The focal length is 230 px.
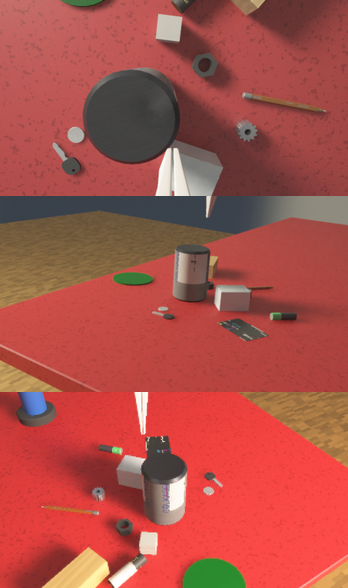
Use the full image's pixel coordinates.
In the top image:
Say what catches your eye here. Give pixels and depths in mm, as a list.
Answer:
- key [67,161]: 283 mm
- nut [211,67]: 262 mm
- gear [248,132]: 278 mm
- coin [75,134]: 280 mm
- pencil [281,102]: 275 mm
- box [196,168]: 248 mm

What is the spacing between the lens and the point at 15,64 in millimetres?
267

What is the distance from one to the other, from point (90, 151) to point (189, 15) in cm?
20.8

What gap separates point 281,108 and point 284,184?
10.3cm

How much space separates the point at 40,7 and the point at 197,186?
27.0 centimetres

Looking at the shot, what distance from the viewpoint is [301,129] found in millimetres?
288

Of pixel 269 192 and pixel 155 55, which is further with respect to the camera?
pixel 269 192

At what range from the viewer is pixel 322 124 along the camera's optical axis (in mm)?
288

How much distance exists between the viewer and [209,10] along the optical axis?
264mm

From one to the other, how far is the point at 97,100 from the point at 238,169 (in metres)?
0.21

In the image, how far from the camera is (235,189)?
0.30 meters

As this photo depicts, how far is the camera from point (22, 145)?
282mm

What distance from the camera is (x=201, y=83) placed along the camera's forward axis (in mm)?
276

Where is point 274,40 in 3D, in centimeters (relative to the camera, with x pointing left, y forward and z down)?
(-12.0, 27.1, -6.8)

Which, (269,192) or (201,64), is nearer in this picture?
(201,64)

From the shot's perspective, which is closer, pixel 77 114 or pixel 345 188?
pixel 77 114

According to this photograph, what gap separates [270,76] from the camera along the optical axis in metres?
0.28

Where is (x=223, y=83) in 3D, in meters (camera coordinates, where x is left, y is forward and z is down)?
(-0.060, 0.277, -0.018)
